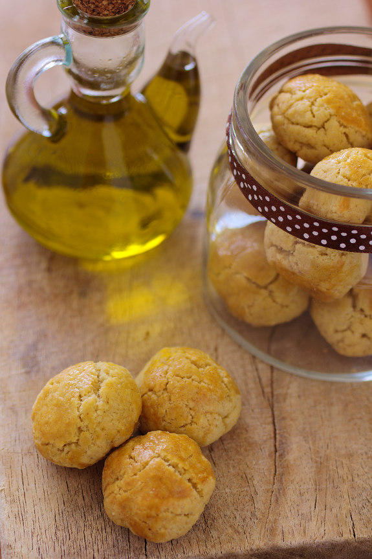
Question: would the golden-brown biscuit at (156, 485) be more than 8.8 cm across
True or false?
Answer: False.

Question: Does the glass handle at (28, 79) measure wider than 4 cm across? True or false?
Answer: False.

Question: Could a parallel gripper set to 2.3 cm close around the bottle neck at (104, 62)? True or false?
Answer: False.

